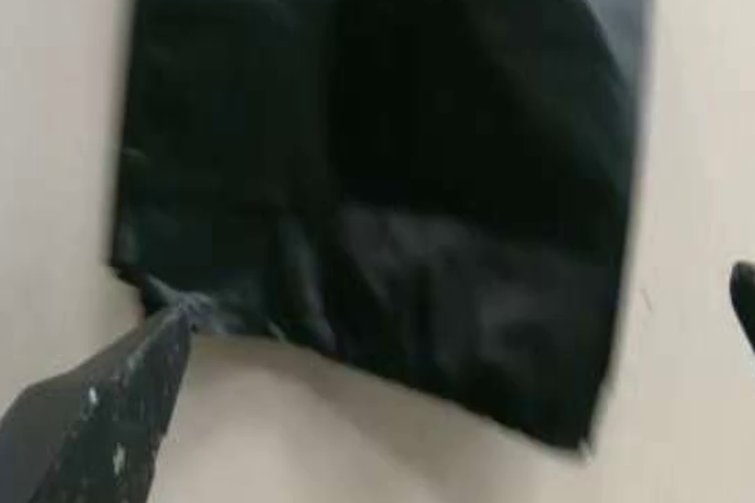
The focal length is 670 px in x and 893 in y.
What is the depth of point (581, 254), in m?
0.335
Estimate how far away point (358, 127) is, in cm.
39.8
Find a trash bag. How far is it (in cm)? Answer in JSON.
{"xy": [376, 173], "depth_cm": 39.7}
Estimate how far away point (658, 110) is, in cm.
39.7
